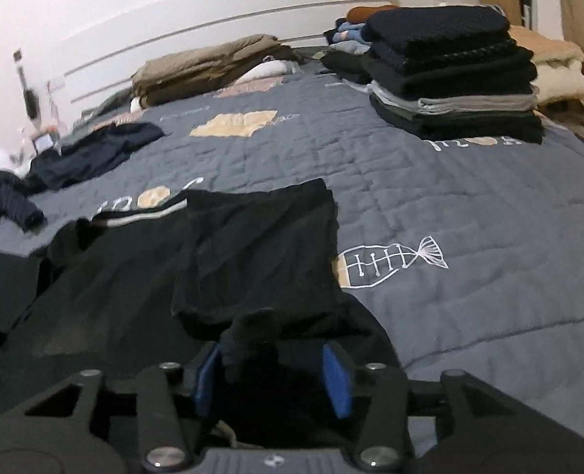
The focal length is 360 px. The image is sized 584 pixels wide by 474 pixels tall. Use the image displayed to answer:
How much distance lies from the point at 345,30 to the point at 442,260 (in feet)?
3.26

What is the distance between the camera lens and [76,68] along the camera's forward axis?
1.56 metres

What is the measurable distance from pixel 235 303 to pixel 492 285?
0.22 metres

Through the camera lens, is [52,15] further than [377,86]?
Yes

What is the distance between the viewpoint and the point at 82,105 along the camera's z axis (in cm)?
165.8

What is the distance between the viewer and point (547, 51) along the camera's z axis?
1014mm

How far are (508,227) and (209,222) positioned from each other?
1.080 feet

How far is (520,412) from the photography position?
6.2 cm

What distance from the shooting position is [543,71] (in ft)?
3.33

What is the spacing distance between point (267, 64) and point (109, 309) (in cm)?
135.7

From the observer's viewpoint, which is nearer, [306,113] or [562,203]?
[562,203]

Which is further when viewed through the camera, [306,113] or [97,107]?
[97,107]

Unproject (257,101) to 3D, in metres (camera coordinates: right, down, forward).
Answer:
(-0.101, -0.416, 1.059)

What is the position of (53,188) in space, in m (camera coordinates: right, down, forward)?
(-0.554, -0.124, 0.717)

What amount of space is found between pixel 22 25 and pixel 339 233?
7.455 ft

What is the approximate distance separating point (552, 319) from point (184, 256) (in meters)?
0.35

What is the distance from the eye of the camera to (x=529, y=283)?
0.881 ft

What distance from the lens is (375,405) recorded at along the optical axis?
0.242 ft

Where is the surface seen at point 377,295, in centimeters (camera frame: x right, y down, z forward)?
(7.1, 4.7, 29.4)

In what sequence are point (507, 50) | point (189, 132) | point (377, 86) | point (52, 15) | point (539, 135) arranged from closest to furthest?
point (507, 50) → point (539, 135) → point (377, 86) → point (189, 132) → point (52, 15)

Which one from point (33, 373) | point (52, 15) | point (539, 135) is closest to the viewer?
point (33, 373)

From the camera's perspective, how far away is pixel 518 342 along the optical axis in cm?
22.1

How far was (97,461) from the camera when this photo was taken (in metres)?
0.05
